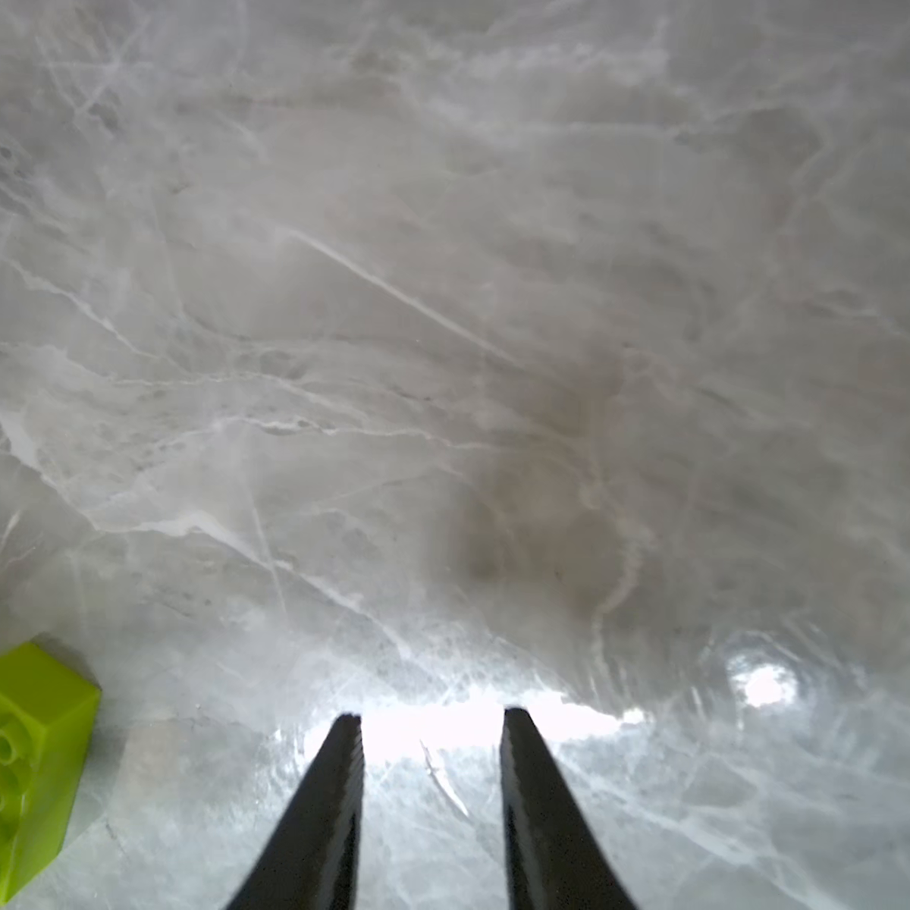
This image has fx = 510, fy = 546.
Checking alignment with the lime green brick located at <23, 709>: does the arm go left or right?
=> I'm going with left.
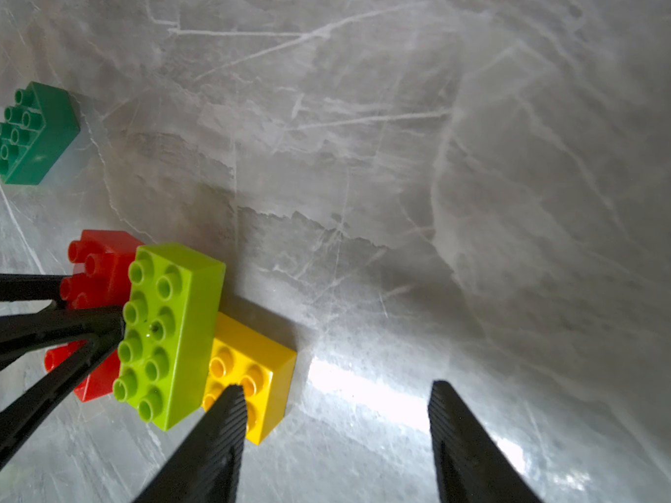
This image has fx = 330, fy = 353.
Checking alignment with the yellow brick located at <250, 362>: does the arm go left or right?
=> I'm going with left.
